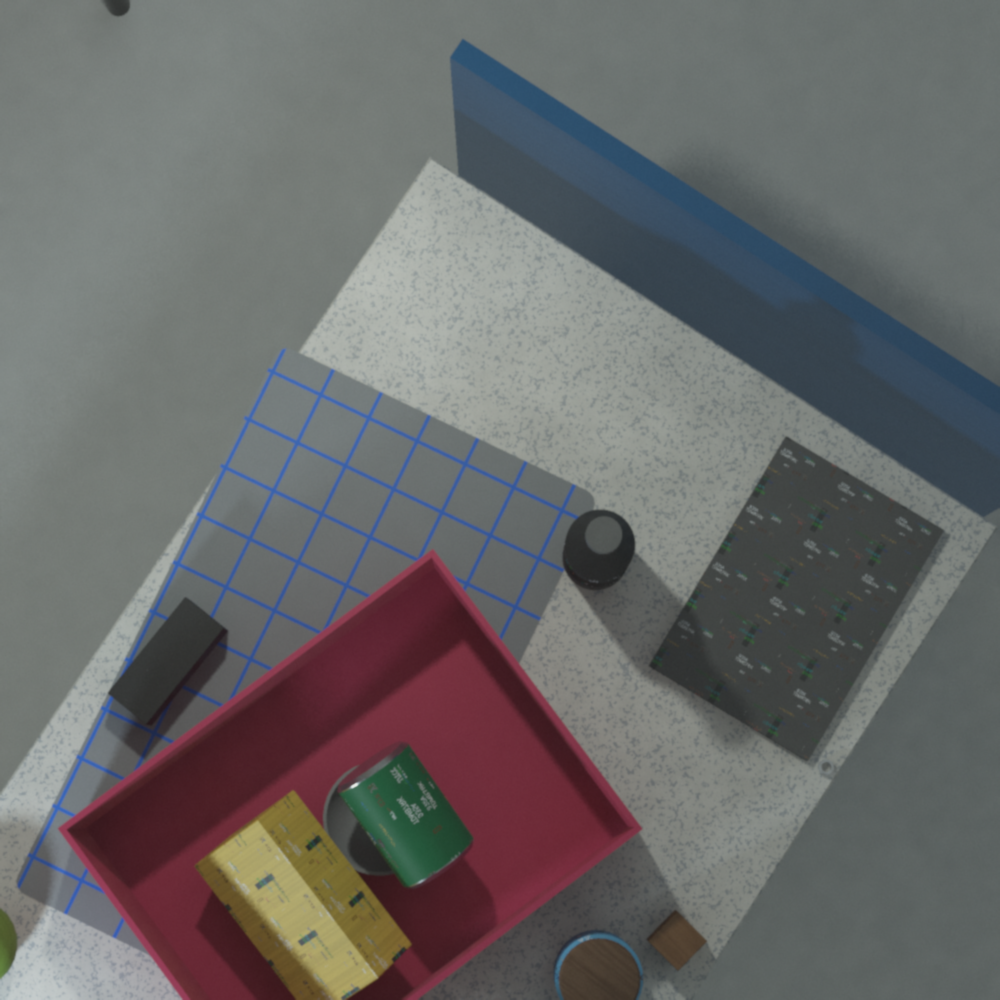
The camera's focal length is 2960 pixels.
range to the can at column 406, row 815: 2.54 m
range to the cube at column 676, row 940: 2.60 m
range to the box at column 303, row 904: 2.54 m
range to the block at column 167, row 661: 2.62 m
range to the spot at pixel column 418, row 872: 2.54 m
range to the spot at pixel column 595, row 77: 3.50 m
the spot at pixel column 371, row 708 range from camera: 2.66 m
